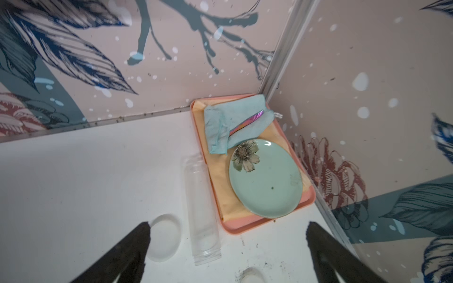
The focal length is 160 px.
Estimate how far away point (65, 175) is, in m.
0.347
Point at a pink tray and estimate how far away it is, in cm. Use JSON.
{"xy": [235, 227], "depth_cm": 35.3}
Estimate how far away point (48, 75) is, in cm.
33.6
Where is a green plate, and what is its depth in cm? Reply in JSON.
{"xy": [266, 181], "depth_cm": 41.4}
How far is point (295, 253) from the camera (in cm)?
35.2
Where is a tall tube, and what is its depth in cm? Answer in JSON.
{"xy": [201, 208], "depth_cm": 36.4}
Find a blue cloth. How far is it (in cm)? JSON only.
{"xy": [233, 122], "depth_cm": 49.6}
